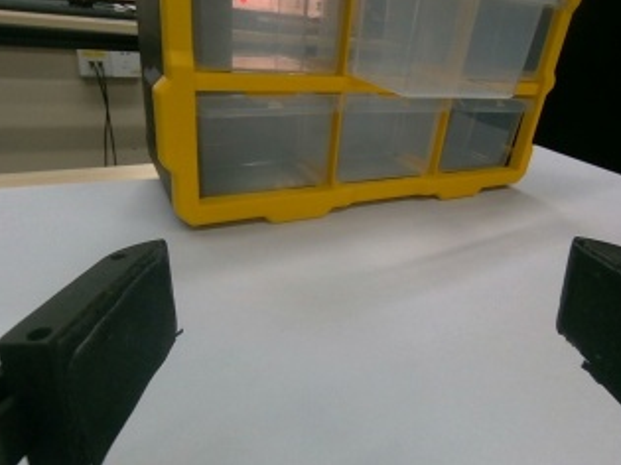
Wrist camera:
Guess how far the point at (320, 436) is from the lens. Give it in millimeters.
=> ~190 millimeters
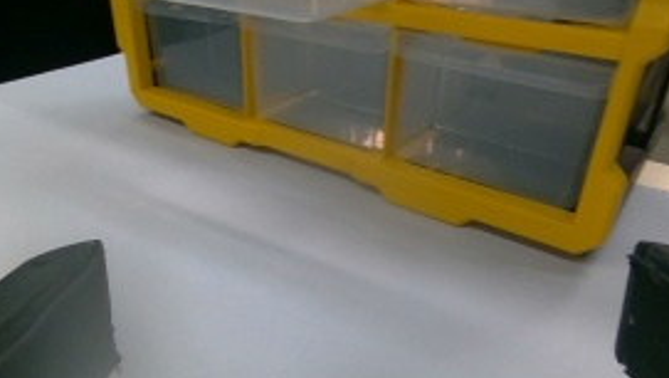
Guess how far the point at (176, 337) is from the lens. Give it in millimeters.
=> ~238 millimeters
